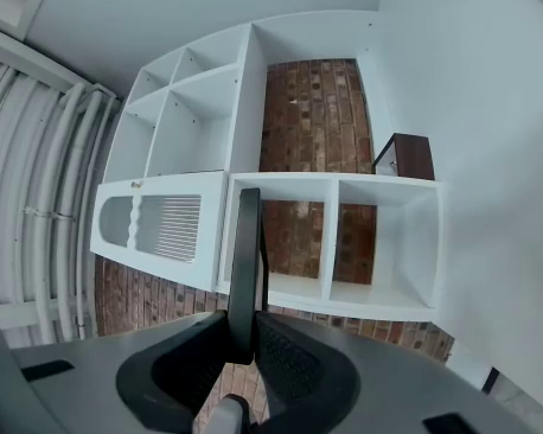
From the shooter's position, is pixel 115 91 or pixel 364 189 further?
pixel 115 91

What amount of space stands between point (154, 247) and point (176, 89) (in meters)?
0.619

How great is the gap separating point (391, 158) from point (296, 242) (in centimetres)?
42.2

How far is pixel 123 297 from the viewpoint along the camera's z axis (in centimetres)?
83.2

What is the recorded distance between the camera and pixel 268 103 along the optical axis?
793mm

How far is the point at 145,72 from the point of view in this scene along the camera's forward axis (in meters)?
0.678

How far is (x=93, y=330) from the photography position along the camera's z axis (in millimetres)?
868

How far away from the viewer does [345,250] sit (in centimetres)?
64.8

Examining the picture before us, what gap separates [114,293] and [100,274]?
0.785 feet

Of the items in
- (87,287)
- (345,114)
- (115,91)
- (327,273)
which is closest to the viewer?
(327,273)

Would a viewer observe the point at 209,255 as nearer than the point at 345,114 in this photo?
Yes

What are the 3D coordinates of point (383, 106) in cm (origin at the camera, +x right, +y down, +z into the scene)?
(44.5, -42.4, 59.4)

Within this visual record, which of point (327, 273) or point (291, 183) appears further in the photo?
point (291, 183)

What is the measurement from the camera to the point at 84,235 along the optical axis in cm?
91.6

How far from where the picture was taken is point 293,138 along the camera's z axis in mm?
745

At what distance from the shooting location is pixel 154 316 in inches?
30.11

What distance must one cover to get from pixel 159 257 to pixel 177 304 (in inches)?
18.22

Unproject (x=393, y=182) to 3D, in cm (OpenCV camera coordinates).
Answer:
(26.2, -7.5, 35.6)

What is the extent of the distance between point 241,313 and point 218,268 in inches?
13.36

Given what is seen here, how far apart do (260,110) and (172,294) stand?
0.943 metres

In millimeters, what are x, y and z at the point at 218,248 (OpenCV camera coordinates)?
(-127, 77, 415)

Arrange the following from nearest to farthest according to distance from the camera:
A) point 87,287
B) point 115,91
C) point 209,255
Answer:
point 209,255
point 87,287
point 115,91

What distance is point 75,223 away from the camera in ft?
2.754
